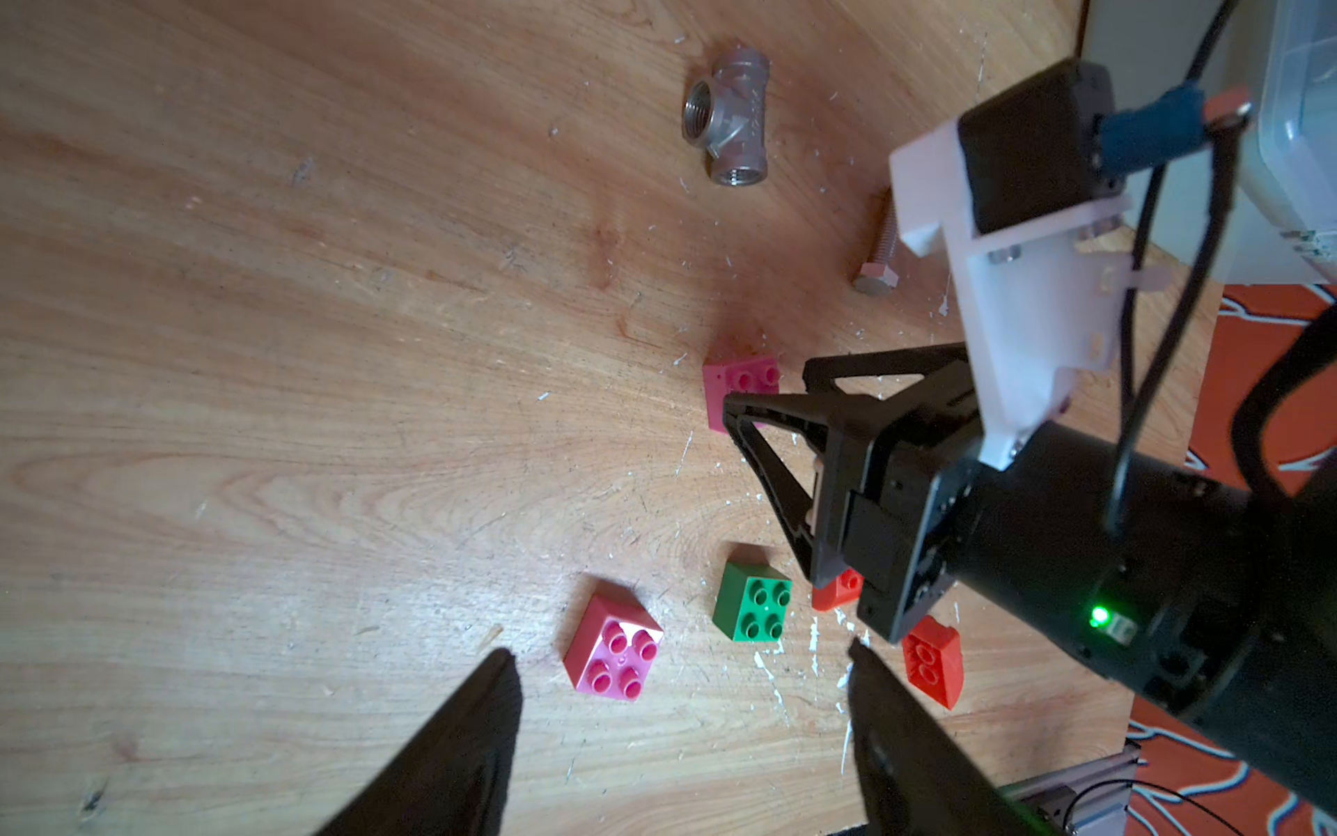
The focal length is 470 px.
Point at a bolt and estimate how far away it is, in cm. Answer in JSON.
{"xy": [874, 280], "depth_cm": 26.2}
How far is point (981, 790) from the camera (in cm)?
6.2
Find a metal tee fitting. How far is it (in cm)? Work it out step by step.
Position in the image: (726, 99)
Edges: (683, 115), (764, 116)
Apparent size = √((764 − 683)² + (116 − 115)²) = 81 px
True size ≈ 3.6 cm
Depth = focal length × true size ÷ apparent size = 470 × 3.6 ÷ 81 = 20.9 cm
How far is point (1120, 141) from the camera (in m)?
0.109
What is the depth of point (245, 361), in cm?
14.9
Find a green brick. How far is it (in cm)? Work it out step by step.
Position in the image: (749, 605)
Edges: (718, 596), (785, 611)
Apparent size = √((785 − 718)² + (611 − 596)²) = 69 px
True size ≈ 3.6 cm
Depth = focal length × true size ÷ apparent size = 470 × 3.6 ÷ 69 = 24.5 cm
